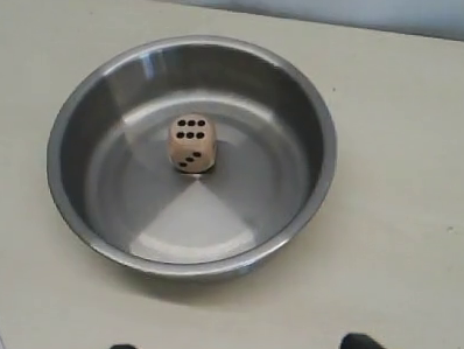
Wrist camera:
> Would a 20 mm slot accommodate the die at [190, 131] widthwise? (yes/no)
no
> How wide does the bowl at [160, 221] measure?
around 175 mm
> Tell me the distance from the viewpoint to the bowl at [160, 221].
around 377 mm
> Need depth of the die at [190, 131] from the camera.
around 370 mm
